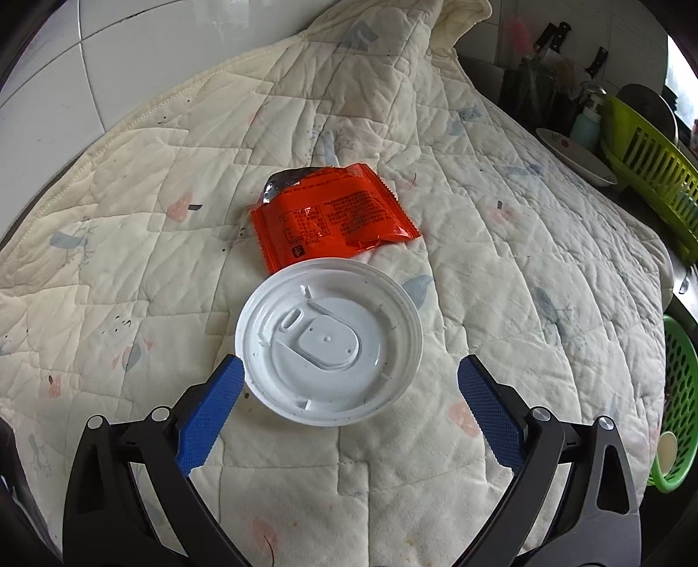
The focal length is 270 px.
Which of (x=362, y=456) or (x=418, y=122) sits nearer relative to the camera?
(x=362, y=456)

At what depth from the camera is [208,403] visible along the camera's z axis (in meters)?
0.077

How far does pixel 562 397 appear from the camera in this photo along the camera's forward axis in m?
0.118

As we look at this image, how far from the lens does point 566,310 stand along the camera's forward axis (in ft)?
0.506

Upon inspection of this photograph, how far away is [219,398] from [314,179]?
0.515ft

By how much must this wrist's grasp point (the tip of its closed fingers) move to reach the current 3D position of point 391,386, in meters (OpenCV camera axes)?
(0.021, 0.019, 0.001)

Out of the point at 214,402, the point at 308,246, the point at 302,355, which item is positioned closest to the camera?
the point at 214,402

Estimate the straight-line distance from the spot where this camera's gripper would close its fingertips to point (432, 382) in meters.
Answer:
0.048

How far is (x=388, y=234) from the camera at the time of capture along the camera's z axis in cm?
18.8

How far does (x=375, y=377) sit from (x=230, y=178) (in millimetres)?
206

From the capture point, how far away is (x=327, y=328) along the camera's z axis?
0.151 metres

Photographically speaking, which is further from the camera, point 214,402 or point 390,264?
point 390,264

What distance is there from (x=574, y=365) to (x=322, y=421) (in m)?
0.166

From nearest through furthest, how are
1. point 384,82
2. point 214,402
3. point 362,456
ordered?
1. point 214,402
2. point 362,456
3. point 384,82

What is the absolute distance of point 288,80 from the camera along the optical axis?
0.715ft

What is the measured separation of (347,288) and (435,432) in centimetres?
9.7

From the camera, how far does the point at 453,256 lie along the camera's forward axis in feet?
0.609

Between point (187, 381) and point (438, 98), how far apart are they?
0.412 meters

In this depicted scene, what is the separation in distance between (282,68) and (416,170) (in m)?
0.184

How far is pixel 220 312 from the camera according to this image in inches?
6.25

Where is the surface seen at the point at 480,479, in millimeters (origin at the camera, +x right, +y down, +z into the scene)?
(65, 101, 97)

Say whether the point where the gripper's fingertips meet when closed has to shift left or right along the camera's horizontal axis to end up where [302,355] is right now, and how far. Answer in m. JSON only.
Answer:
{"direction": "left", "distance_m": 0.026}

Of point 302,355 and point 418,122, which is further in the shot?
point 418,122

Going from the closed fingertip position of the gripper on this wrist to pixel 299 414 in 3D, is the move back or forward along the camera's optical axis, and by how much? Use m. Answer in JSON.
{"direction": "back", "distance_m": 0.018}

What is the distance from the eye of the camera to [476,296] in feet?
0.540

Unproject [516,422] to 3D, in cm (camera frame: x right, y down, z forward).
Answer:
(5.1, 4.3, 6.3)

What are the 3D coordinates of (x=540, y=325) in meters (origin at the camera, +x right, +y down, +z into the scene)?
(0.129, 0.030, 0.149)
